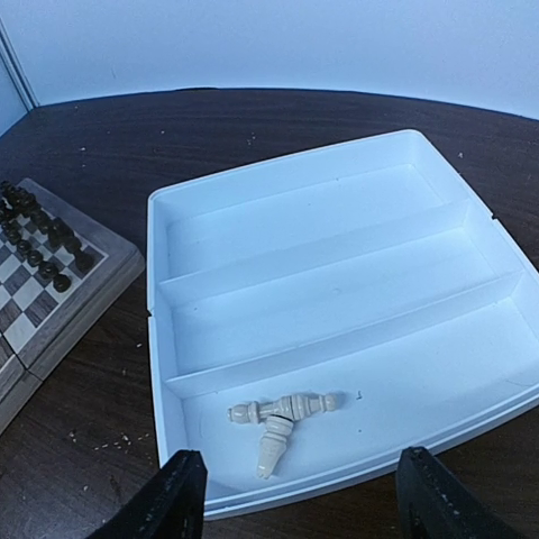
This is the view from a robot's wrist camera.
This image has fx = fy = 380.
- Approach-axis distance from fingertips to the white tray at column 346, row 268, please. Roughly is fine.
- Roughly 8 inches ahead of the tips.
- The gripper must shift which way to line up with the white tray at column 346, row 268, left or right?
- I'm going with right.
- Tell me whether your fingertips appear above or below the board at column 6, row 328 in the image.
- In the image, the fingertips are below the board at column 6, row 328.
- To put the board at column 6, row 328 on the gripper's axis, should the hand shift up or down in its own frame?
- It's down in the gripper's frame.
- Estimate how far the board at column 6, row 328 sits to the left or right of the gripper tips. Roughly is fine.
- That's 10 inches left.
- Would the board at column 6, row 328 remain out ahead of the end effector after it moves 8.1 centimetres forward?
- yes
